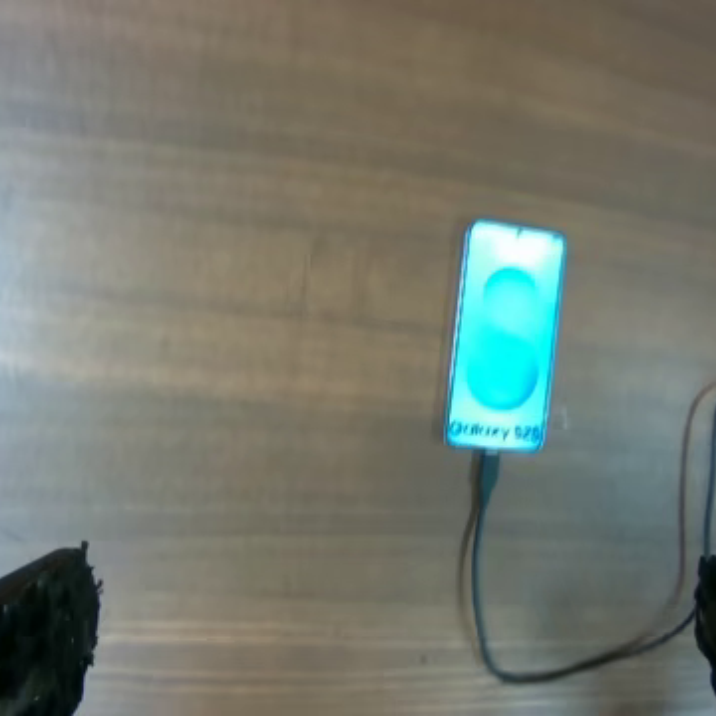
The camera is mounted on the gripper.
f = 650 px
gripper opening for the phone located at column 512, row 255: 0.07 m
